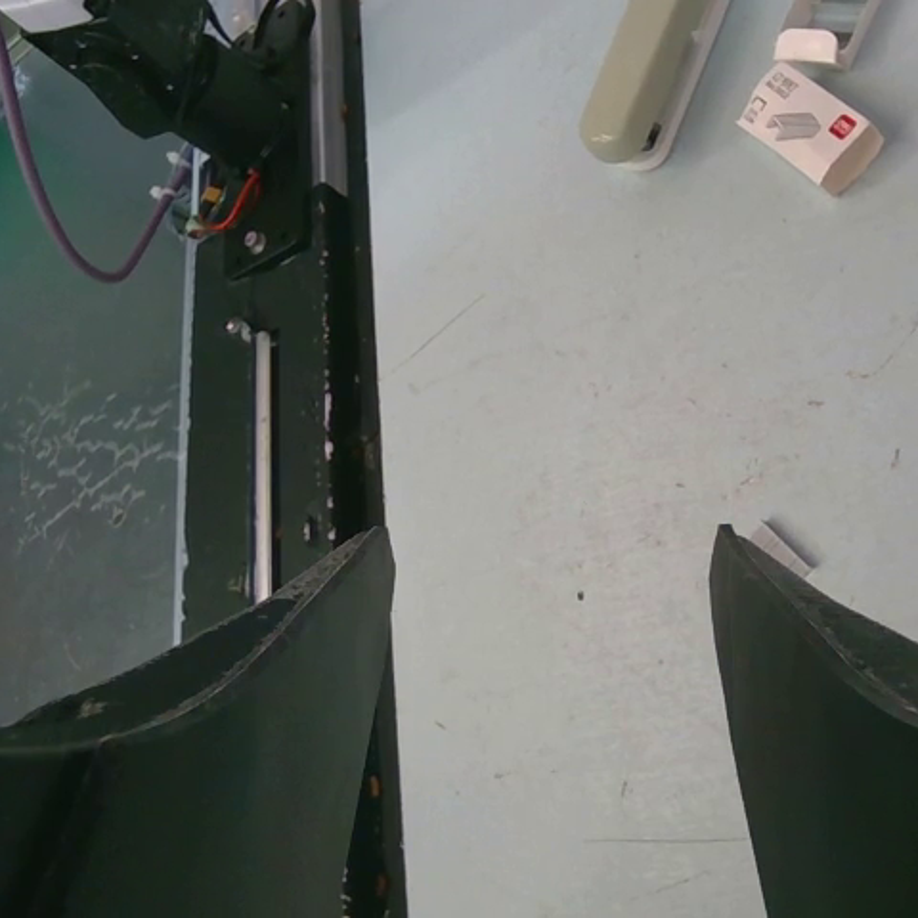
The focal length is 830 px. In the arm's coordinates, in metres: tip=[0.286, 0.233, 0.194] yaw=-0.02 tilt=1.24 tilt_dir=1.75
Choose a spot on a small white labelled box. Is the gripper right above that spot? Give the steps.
Small white labelled box: at (802, 123)
Going straight down, the gripper lands at: (799, 632)
Offset right in the image ≈ 0.023 m
Offset up in the image ≈ 0.197 m
Image right, in the arm's axes = (cos(yaw), sin(yaw)) = (cos(-0.02), sin(-0.02)) = (1.000, -0.020)
Image up, in the arm's axes = (-sin(yaw), cos(yaw)) = (0.020, 1.000)
Move = offset right * image right + offset up * image up = 0.023 * (1.000, -0.020) + 0.197 * (0.020, 1.000) = (0.027, 0.197) m
New position = tip + move = (0.286, 0.233) + (0.027, 0.197) = (0.313, 0.430) m
Length of the move = sqrt(0.027^2 + 0.197^2) = 0.199 m
Lined up (within 0.02 m)? 0.199 >= 0.02, so no
